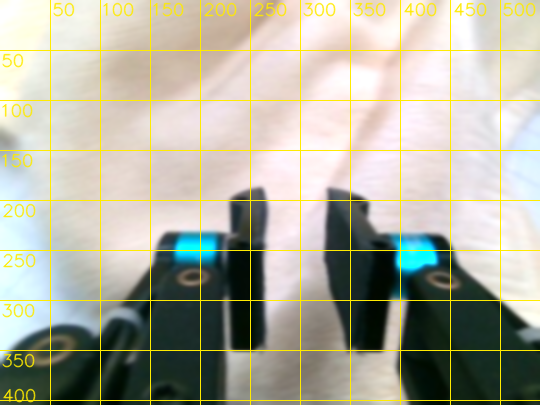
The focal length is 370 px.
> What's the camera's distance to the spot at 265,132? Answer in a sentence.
The distance between the lens and the spot at 265,132 is 18 centimetres.
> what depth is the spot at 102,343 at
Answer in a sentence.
The spot at 102,343 lies at roughly 6 centimetres from the camera.
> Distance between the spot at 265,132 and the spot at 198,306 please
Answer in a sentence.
The distance separating the spot at 265,132 and the spot at 198,306 is roughly 12 centimetres.
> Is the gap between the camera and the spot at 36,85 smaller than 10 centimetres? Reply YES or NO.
NO
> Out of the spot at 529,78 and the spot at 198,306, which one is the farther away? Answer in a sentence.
Of the spot at 529,78 and the spot at 198,306, the one farther from the camera is the spot at 529,78.
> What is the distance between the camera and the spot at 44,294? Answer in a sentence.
The image puts the spot at 44,294 at a depth of 13 centimetres.
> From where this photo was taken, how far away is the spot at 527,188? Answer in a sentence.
The camera is separated from the spot at 527,188 by 20 centimetres.
